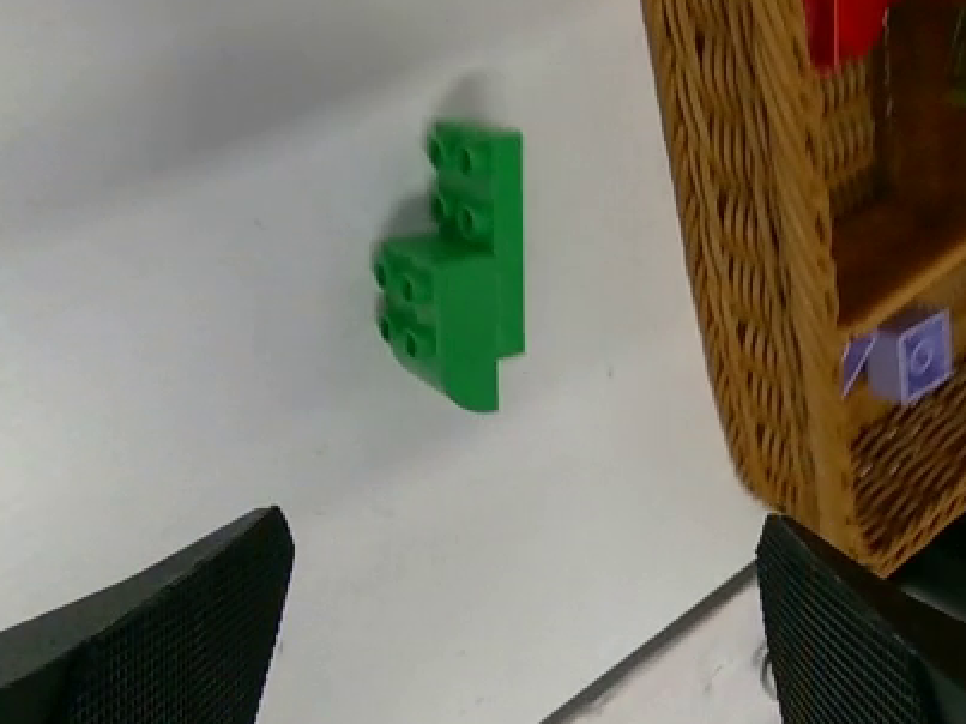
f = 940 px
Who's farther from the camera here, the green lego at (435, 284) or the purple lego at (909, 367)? purple lego
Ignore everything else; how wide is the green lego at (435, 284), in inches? 1.4
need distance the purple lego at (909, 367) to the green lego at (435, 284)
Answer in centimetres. 23.6
